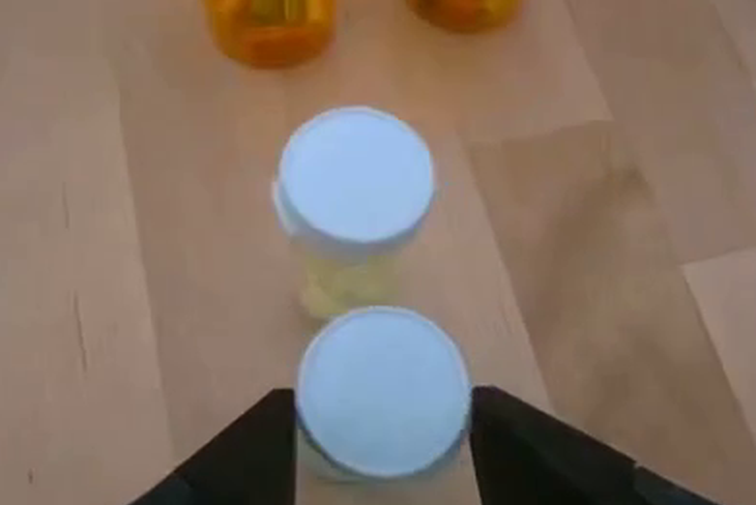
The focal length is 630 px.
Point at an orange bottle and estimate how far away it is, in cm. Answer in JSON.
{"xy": [269, 2], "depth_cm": 17.0}
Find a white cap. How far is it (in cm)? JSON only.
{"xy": [356, 180], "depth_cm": 10.3}
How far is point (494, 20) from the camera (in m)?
0.185
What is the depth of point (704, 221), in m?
0.172
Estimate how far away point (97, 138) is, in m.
0.172
